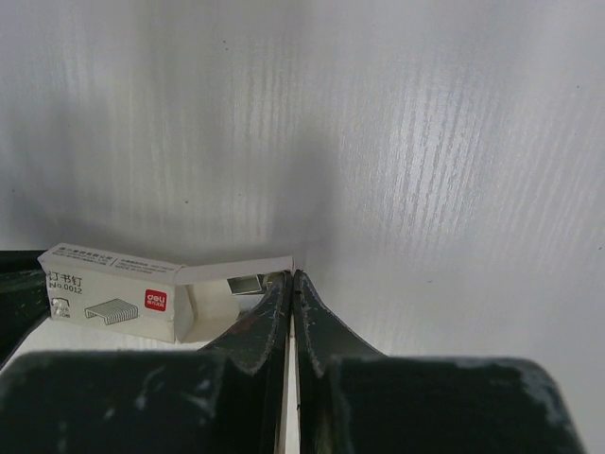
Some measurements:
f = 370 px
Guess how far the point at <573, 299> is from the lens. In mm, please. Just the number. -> 150
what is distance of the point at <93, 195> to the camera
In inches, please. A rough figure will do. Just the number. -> 6
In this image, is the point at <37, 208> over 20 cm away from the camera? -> No.
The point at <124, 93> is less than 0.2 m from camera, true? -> Yes.
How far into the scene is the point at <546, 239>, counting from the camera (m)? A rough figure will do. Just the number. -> 0.14
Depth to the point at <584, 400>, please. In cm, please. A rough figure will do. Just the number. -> 17
